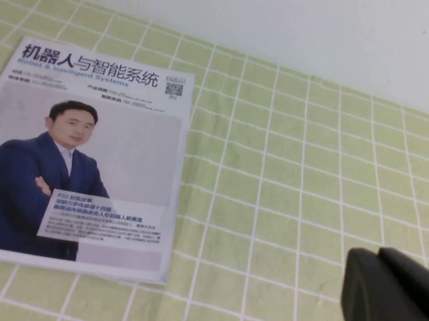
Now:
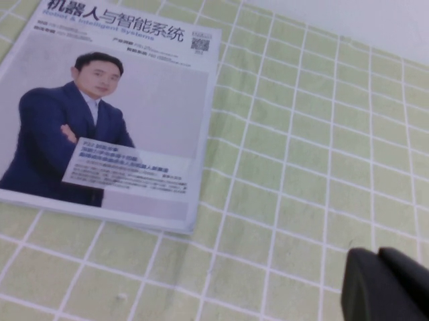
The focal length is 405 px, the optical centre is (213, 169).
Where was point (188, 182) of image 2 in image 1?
[162, 232]
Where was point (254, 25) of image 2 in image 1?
[227, 67]
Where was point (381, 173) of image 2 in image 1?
[350, 213]
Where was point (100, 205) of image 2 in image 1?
[74, 258]
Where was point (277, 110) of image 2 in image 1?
[249, 152]
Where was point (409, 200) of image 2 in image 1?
[379, 241]
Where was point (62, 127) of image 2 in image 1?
[36, 179]
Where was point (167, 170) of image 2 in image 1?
[141, 219]
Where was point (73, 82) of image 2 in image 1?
[47, 132]
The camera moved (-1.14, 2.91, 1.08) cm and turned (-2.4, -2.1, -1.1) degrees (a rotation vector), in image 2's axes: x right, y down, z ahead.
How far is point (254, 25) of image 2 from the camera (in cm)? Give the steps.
In image 1: (227, 67)
Lens distortion: small
Without the rotation = (227, 67) rotated by (2.4, 2.1, 1.1) degrees = (244, 49)
Parallax in y = 49 - 25 = 24 px
Pixels from centre = 49 - 169 = -120 px
Depth = (focal length * move down - pixels from centre * move ahead) / parallax = (405 * 2.91 - (-120) * 1.08) / 24 = (1178.55 - (-129.6)) / 24 = 1308.15 / 24 = 54.5 cm
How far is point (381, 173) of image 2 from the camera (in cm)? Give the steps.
In image 1: (350, 213)
Lens distortion: small
Without the rotation = (350, 213) rotated by (2.4, 2.1, 1.1) degrees = (365, 199)
Parallax in y = 199 - 173 = 26 px
Pixels from centre = 199 - 169 = 30 px
Depth = (focal length * move down - pixels from centre * move ahead) / parallax = (405 * 2.91 - 30 * 1.08) / 26 = (1178.55 - 32.4) / 26 = 1146.15 / 26 = 44.1 cm
